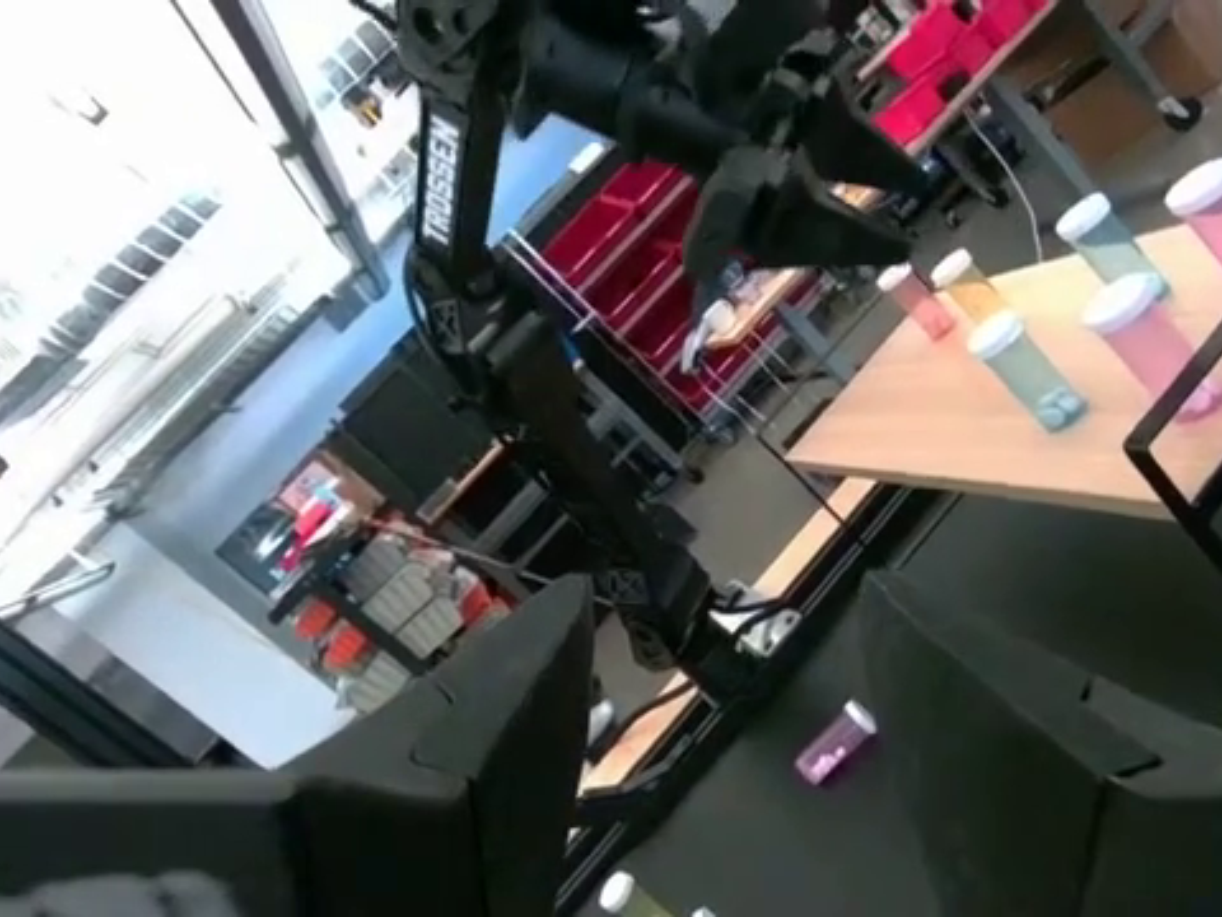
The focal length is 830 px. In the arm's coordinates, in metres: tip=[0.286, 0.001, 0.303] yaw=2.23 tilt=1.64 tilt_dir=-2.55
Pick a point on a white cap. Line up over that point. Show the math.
White cap: pixel (1210, 179)
Spot straight below the gripper: below the picture
Error right in the picture ≈ 0.206 m
Error up in the picture ≈ 0.261 m
Picture right, in the arm's axes = (cos(yaw), sin(yaw)) = (cos(2.23), sin(2.23)) = (-0.612, 0.790)
Picture up, in the arm's axes = (-sin(yaw), cos(yaw)) = (-0.790, -0.612)
Move = error right × picture right + error up × picture up = 0.206 × (-0.612, 0.790) + 0.261 × (-0.790, -0.612) = (-0.332, 0.003) m
Target = tip + move = (0.286, 0.001) + (-0.332, 0.003) = (-0.046, 0.004) m
Distance to move = √((-0.332)² + 0.003²) = 0.332 m
Lined up before moving (within 0.02 m)? 0.332 ≥ 0.02, so no
